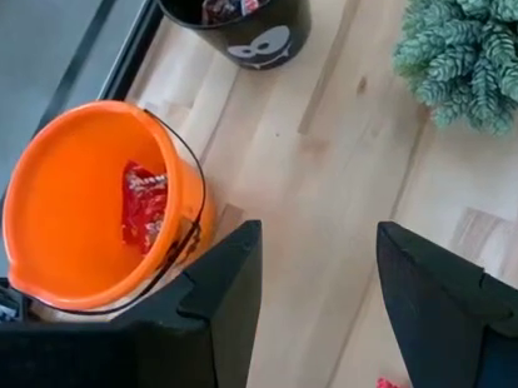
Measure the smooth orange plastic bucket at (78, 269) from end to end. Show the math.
Actual size ≈ 16.6 cm
Endpoints: (26, 293), (158, 123)
Apparent size = √((158 - 26)² + (293 - 123)²) = 215 px
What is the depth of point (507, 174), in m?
0.361
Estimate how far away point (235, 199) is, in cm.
42.9
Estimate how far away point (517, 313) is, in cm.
6.0
